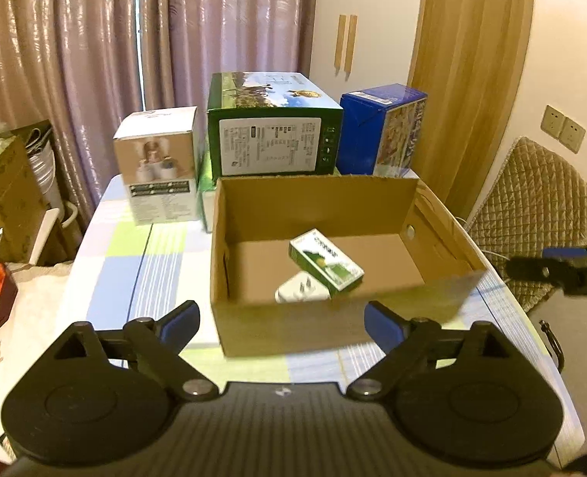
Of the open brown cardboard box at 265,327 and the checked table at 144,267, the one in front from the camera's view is the open brown cardboard box.
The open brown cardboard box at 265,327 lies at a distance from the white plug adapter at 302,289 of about 0.12 meters.
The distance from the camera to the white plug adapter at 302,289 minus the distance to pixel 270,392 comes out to 0.34 meters.
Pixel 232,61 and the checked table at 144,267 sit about 1.13 meters from each other.
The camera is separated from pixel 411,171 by 0.75 meters.
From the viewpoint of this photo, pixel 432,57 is 0.58 meters away.
